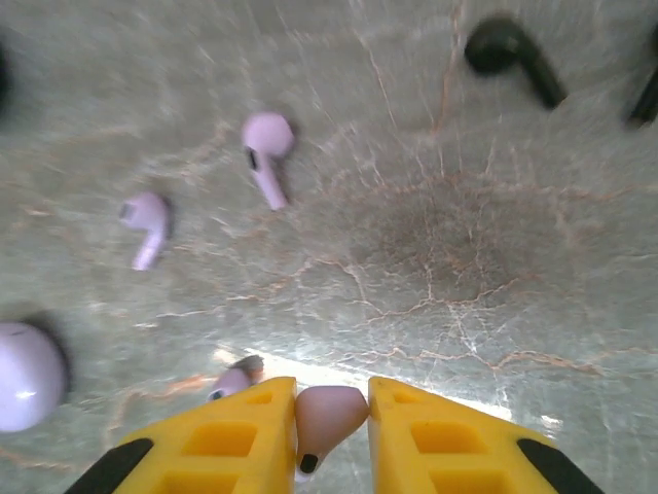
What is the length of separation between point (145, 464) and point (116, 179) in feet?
0.450

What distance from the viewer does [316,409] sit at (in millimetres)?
85

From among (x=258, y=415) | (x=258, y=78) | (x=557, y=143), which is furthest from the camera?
(x=258, y=78)

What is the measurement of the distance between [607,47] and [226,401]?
136mm

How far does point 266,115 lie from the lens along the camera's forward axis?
0.439ft

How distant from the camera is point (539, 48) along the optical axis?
110mm

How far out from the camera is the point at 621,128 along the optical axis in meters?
0.115

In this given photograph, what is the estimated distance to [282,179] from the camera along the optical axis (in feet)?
0.476

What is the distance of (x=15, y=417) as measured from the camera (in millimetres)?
174

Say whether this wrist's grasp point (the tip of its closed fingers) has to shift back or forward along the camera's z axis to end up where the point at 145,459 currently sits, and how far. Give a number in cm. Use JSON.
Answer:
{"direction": "back", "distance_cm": 3.5}

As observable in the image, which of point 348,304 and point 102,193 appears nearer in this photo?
point 348,304

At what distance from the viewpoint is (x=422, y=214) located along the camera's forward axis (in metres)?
0.134

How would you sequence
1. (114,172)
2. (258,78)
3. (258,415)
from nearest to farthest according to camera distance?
(258,415), (258,78), (114,172)

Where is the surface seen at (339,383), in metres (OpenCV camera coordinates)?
(0.002, 0.052, 0.151)

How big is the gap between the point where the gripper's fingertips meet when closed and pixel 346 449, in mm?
75

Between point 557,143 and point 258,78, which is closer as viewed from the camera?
point 557,143

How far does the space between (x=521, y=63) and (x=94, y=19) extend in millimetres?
158

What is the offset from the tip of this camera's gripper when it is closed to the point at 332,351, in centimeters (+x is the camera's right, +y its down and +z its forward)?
(-0.1, 0.5, 5.6)

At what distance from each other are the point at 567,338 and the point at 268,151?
0.374ft

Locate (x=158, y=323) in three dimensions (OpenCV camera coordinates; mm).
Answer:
(-74, 34, 169)

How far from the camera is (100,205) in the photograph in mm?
169

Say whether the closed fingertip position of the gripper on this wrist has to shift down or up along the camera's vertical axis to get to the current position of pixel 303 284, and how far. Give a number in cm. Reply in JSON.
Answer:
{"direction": "up", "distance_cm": 2.0}

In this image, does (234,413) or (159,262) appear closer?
(234,413)

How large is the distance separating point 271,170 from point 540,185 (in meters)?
0.087

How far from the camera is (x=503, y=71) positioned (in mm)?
121

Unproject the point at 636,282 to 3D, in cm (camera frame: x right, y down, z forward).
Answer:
(9.1, 1.2, 12.0)

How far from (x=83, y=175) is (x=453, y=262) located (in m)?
0.154
